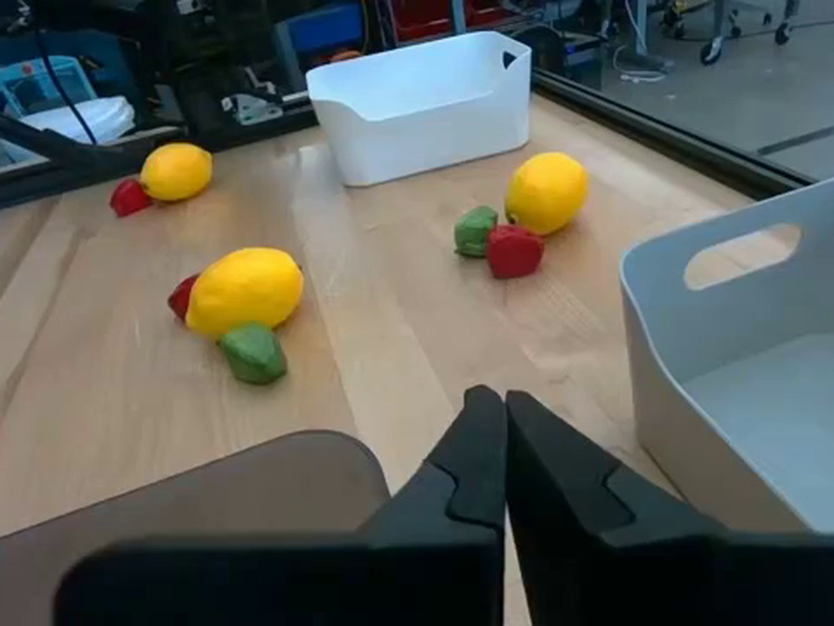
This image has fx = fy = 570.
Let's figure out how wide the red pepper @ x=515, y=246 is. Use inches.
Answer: 1.3
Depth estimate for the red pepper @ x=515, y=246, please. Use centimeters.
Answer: 34.2
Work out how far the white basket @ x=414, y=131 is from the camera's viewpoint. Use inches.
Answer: 18.9
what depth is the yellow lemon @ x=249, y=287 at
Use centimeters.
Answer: 32.3
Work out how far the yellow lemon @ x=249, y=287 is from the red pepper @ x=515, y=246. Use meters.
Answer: 0.157
